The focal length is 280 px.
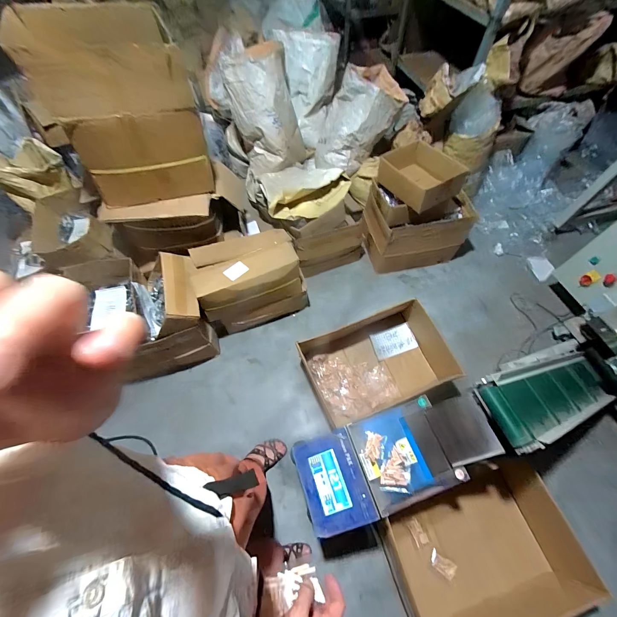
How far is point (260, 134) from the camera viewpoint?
4.576ft

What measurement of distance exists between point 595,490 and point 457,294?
1009 mm

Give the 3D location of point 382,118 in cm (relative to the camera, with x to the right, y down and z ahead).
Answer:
(34.9, -90.0, 131.6)

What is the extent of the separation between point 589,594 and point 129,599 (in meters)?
1.321

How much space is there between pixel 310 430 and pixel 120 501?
1035 mm

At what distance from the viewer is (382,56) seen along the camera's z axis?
197.5 cm

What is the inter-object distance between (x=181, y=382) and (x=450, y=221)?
150.8cm

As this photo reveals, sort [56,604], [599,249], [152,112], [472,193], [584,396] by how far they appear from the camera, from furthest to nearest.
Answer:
1. [472,193]
2. [599,249]
3. [584,396]
4. [152,112]
5. [56,604]

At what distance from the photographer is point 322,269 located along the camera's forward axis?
157.6 cm

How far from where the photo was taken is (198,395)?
129.4 centimetres

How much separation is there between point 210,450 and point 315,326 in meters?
0.725

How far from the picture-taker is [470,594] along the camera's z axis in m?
0.917

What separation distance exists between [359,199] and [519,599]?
178.5 centimetres

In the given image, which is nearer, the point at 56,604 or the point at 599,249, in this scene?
the point at 56,604

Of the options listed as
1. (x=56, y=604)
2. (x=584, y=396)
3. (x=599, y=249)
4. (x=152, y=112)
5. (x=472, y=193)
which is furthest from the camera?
(x=472, y=193)

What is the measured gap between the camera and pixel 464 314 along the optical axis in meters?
1.507

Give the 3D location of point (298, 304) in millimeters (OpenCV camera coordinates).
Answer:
(-53, -23, 1403)

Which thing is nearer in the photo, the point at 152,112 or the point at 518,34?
the point at 152,112

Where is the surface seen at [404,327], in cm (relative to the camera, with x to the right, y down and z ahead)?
(45.7, 9.0, 132.0)

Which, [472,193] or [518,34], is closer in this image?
[518,34]

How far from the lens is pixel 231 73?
46.65 inches

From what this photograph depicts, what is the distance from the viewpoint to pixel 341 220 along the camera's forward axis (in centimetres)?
137.7

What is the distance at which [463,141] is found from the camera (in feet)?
4.648
